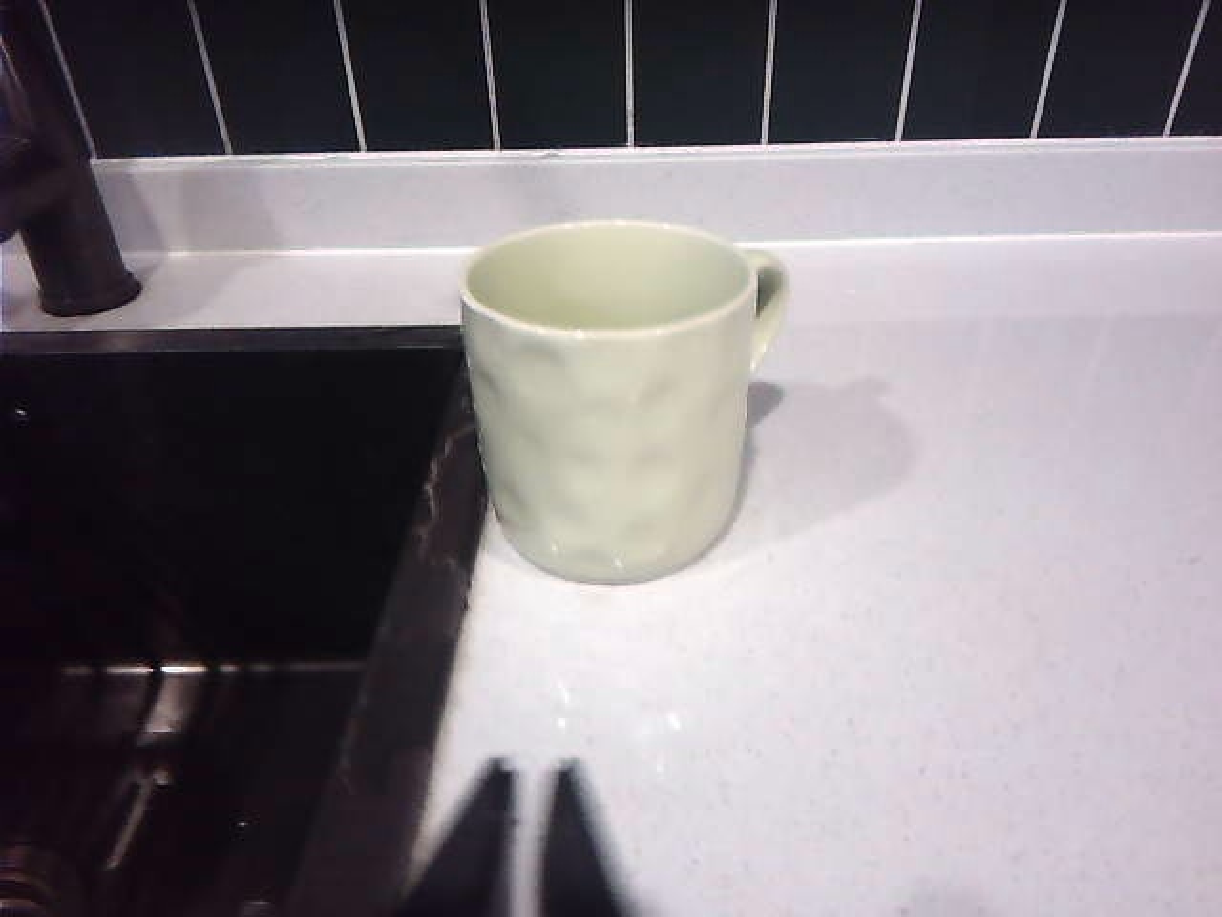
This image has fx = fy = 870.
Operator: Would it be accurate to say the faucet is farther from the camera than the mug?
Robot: yes
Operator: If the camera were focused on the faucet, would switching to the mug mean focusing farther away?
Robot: no
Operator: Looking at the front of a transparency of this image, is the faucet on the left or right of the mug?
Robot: left
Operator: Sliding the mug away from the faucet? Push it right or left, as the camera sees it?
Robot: right
